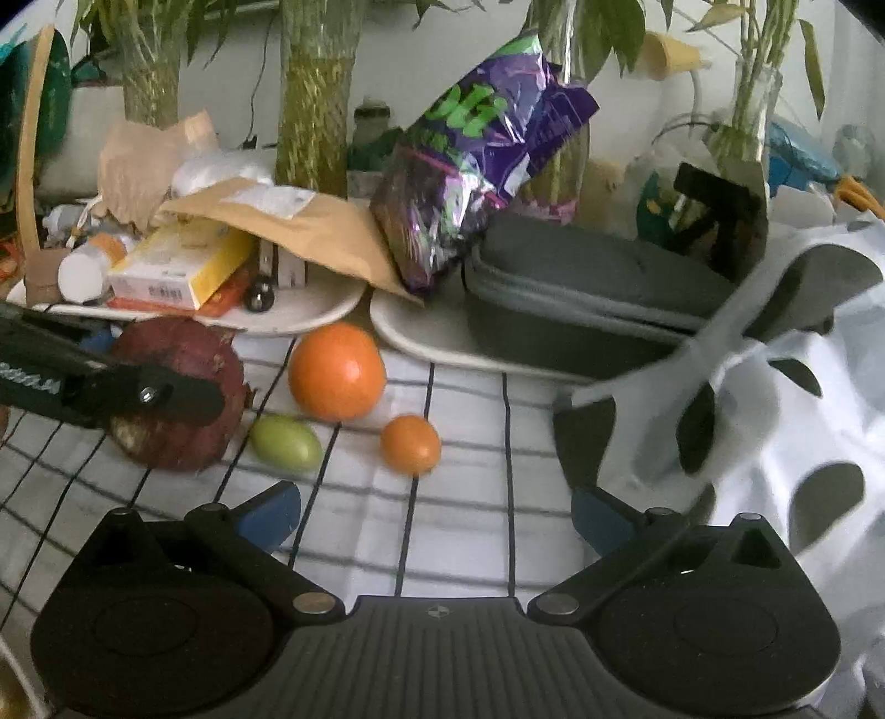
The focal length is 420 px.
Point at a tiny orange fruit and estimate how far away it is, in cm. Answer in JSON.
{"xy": [410, 440], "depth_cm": 19.1}
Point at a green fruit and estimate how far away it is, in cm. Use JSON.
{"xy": [284, 443], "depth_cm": 18.0}
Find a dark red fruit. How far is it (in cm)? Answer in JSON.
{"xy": [182, 345], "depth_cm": 15.1}
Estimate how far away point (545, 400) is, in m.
0.25
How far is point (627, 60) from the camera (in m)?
0.27
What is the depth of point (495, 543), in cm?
17.4
